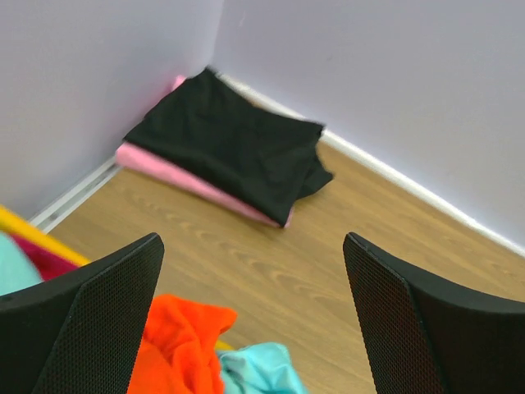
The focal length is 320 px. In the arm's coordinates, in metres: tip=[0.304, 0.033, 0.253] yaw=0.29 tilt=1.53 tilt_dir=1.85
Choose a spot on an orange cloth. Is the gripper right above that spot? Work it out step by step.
Orange cloth: pixel (177, 361)
Where the gripper would land: (197, 330)
Offset right in the image ≈ -0.013 m
Offset up in the image ≈ -0.026 m
Image right, in the arm's axes = (cos(yaw), sin(yaw)) = (cos(0.29), sin(0.29)) = (0.958, 0.286)
Image up, in the arm's axes = (-sin(yaw), cos(yaw)) = (-0.286, 0.958)
Move = offset right * image right + offset up * image up = -0.013 * (0.958, 0.286) + (-0.026) * (-0.286, 0.958) = (-0.005, -0.029) m
Goal = tip + move = (0.304, 0.033) + (-0.005, -0.029) = (0.299, 0.004) m
Length of the move = sqrt((-0.005)^2 + (-0.029)^2) = 0.029 m
Lined up (within 0.02 m)? 0.029 >= 0.02, so no
